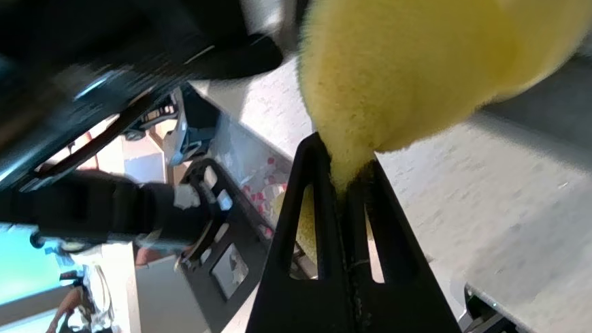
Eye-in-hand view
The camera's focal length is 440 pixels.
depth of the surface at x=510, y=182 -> 23.6 centimeters.
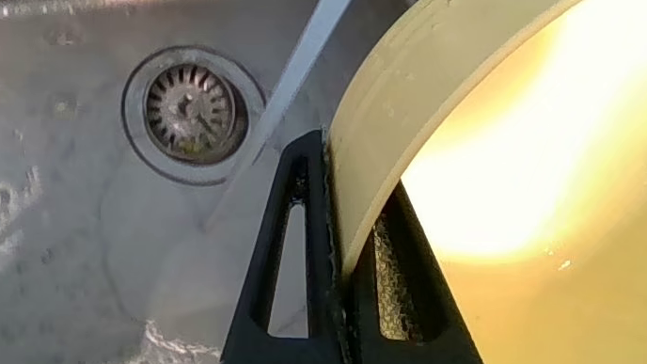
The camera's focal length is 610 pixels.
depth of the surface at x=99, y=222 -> 42.8 centimeters.
